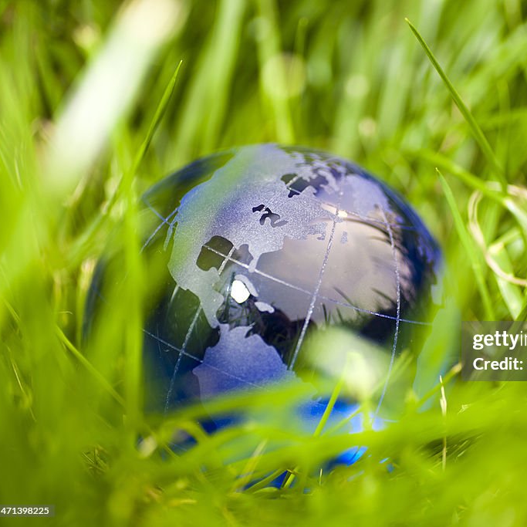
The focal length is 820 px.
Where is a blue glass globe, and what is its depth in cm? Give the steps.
Location: (282, 282)
Opposite edges: (152, 287), (437, 277)
Size in pixels = sqrt((437 - 152)^2 + (287 - 277)^2) = 285 px
Actual size: about 5.5 cm
Distance = focal length * actual size / size in pixels = 820 * 5.5 / 285 = 15.8 cm
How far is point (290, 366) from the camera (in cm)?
15.3
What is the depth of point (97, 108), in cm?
19.7
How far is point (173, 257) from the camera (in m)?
0.16
